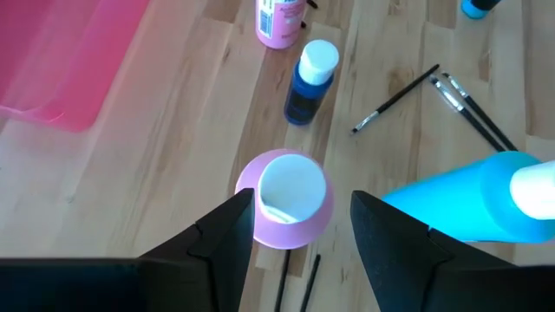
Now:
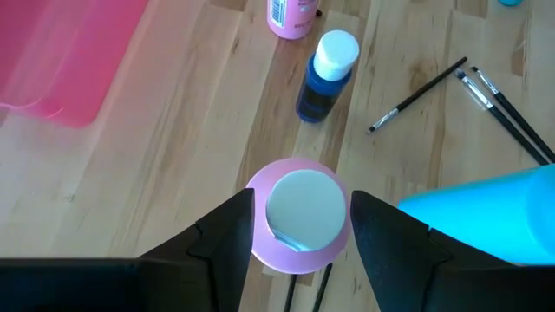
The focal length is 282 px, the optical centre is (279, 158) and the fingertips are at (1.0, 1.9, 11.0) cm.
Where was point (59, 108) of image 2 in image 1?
[60, 113]
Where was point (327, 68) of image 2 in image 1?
[311, 74]
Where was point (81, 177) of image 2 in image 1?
[79, 179]
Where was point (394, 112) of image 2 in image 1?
[374, 114]
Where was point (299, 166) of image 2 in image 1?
[286, 153]
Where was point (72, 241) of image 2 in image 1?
[71, 241]
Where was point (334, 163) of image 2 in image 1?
[320, 162]
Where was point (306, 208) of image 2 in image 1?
[295, 187]
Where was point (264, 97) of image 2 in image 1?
[254, 102]
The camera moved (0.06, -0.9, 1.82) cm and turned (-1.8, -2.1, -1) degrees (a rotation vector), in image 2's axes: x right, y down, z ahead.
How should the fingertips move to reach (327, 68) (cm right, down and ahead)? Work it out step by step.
Same point in image 1: (311, 74)
Lens distortion: small
Without the rotation = (311, 74) rotated by (1.8, 2.1, 1) degrees = (323, 64)
Disparity in x = 323 - 327 = -4 px, too small to triangulate
Estimated depth ≈ 18.6 cm
Right of the camera = (x - centre x) × depth / focal length = (327 - 279) × 18.6 / 282 = 3.2 cm
Down from the camera = (y - centre y) × depth / focal length = (68 - 158) × 18.6 / 282 = -5.9 cm
Offset = (right, down, depth) - fingertips = (3.2, -5.9, 18.6) - (1.0, 1.9, 11.0) = (2.2, -7.8, 7.6) cm
Would the fingertips close on that exact spot? no
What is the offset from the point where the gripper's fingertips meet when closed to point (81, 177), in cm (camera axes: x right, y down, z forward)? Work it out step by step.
Same point in image 1: (79, 179)
Lens distortion: small, but the shift is too small to rely on once the turn is undone
Estimated depth ≈ 25.0 cm
Right of the camera ≈ -17.8 cm
Down from the camera ≈ 1.7 cm
Offset = (right, down, depth) - fingertips = (-17.8, 1.7, 25.0) - (1.0, 1.9, 11.0) = (-18.8, -0.2, 14.0) cm
Would the fingertips close on that exact spot? no
